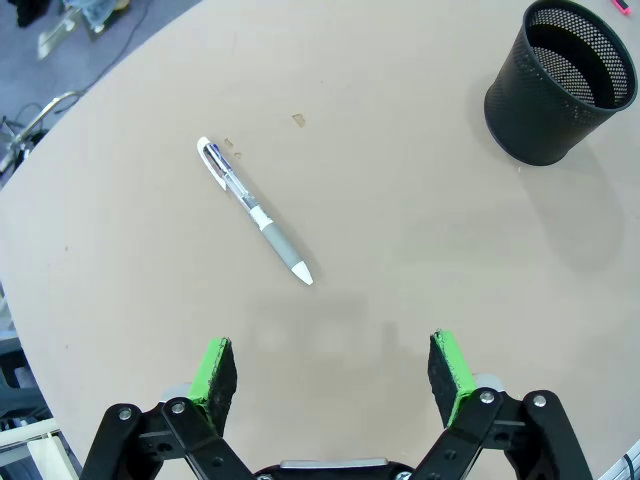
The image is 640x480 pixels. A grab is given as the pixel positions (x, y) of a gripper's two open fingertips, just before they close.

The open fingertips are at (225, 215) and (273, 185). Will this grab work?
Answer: Yes

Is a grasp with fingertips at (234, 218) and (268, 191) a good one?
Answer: Yes

